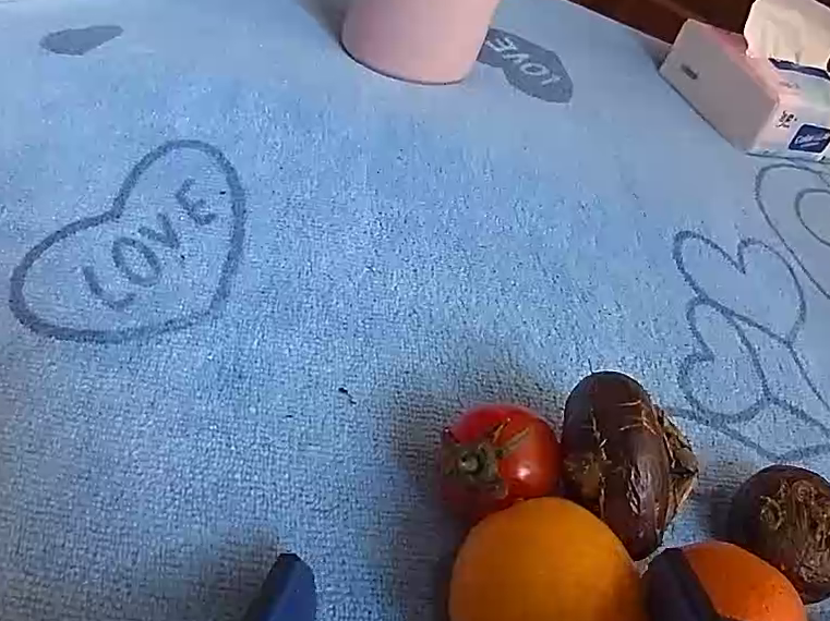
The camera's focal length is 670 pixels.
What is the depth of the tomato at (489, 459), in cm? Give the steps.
Real size ≈ 2.5 cm
Opposite edges: (441, 477), (556, 435)
Apparent size = √((556 - 441)² + (477 - 435)²) = 122 px
Distance from the camera = focal length · real size / apparent size = 670 · 2.5 / 122 = 13.7 cm
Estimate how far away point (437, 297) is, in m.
0.185
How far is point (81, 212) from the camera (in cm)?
15.4
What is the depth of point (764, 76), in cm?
33.2
